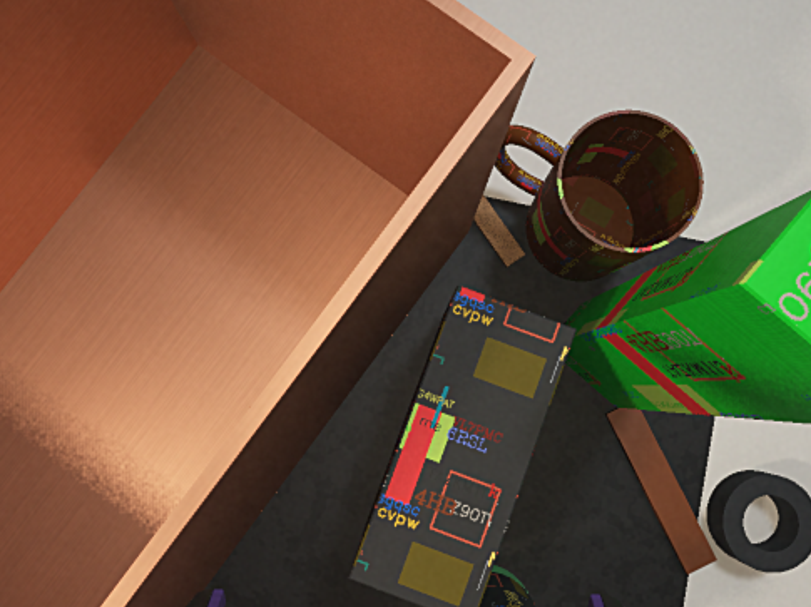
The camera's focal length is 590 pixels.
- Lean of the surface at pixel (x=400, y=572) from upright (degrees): 90
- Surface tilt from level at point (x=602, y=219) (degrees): 0
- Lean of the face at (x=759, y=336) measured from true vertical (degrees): 0
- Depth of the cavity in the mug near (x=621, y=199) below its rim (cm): 8.1
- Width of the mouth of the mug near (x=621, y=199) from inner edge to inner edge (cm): 6.7
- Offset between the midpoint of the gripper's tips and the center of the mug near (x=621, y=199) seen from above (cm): 18.2
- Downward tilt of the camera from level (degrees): 82
